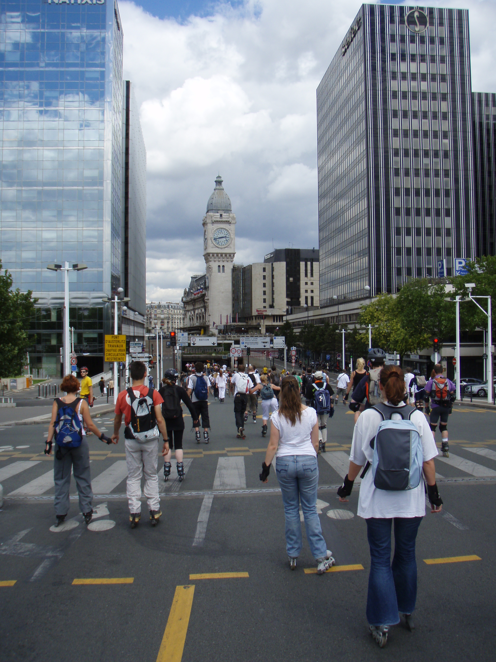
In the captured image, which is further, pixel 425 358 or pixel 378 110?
pixel 378 110

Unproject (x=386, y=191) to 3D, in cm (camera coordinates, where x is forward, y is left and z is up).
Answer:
(7144, -2115, 2135)

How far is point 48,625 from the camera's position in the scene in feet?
12.4

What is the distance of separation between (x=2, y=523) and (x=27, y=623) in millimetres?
2745

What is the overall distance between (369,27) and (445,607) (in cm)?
8717

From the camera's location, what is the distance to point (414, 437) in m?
3.43

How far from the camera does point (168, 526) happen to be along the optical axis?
5902 mm

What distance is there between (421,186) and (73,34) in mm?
52217

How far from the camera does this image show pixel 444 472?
8469 millimetres

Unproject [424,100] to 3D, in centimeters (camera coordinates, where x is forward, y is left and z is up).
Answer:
(7394, -2789, 3641)

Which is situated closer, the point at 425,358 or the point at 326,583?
the point at 326,583

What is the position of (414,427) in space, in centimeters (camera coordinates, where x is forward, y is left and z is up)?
(342, -121, -71)

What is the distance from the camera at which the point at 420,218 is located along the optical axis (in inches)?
2867

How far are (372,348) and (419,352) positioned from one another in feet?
153

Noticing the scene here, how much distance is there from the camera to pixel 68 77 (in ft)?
176

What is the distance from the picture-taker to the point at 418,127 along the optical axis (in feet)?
241

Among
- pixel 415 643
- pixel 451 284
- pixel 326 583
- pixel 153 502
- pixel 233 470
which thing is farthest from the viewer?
pixel 451 284

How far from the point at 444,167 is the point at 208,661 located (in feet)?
269

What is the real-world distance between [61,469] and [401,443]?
4524 millimetres

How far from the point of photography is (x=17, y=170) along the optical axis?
174 feet

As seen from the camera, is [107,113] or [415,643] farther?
[107,113]

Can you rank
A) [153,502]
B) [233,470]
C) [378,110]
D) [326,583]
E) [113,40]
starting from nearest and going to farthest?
[326,583], [153,502], [233,470], [113,40], [378,110]

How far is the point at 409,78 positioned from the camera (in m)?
73.4
